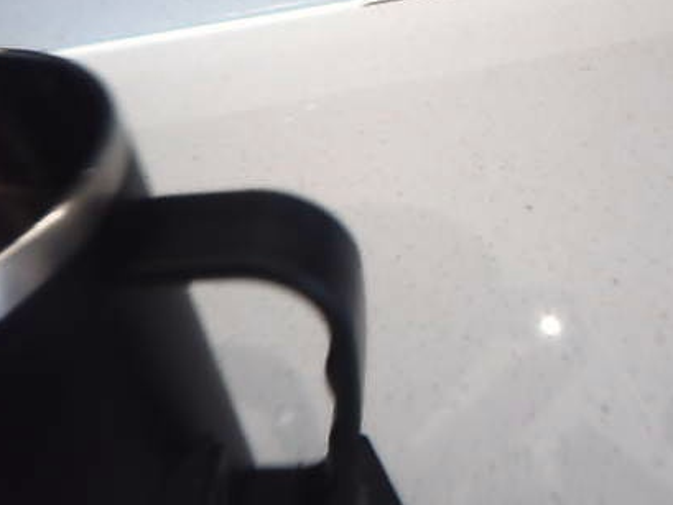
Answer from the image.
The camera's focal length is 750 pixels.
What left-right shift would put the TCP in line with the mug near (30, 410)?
left by 3.4 cm
